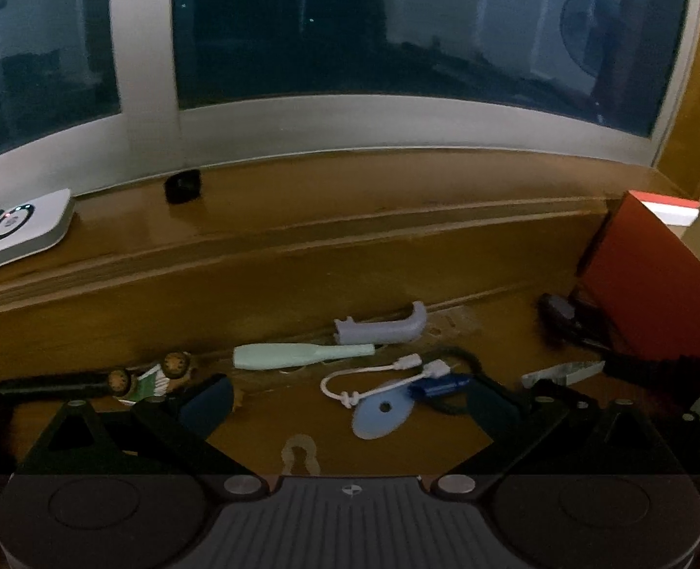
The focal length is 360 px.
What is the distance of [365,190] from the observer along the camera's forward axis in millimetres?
240

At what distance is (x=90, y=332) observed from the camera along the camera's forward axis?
187 millimetres

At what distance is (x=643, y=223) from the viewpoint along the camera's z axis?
252 millimetres

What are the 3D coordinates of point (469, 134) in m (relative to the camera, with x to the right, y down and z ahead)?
(0.113, -0.143, 0.311)

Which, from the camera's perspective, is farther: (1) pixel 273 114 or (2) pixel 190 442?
(1) pixel 273 114

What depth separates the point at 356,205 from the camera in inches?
8.89

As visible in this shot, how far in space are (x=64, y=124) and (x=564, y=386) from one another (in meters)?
0.417

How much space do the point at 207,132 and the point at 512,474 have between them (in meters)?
0.268

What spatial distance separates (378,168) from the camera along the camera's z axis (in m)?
0.266

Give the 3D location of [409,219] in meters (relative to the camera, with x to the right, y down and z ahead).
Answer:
(0.038, -0.042, 0.227)

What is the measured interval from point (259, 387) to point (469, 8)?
13.51 inches

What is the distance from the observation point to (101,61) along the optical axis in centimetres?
18.5

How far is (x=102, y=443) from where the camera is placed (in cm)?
6.3

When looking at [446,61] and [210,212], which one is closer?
[210,212]

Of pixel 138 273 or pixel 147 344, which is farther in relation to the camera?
pixel 147 344

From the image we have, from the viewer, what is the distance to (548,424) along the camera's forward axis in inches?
3.03

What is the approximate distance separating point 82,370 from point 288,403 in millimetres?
154

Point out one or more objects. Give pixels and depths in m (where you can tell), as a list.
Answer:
- dark blue USB stick (438, 387): 0.227 m
- translucent clip (301, 441): 0.204 m
- small figurine (151, 379): 0.195 m
- mint-green handle (300, 355): 0.240 m
- knotted white USB cable (349, 399)
- pale blue oval disc (383, 413): 0.222 m
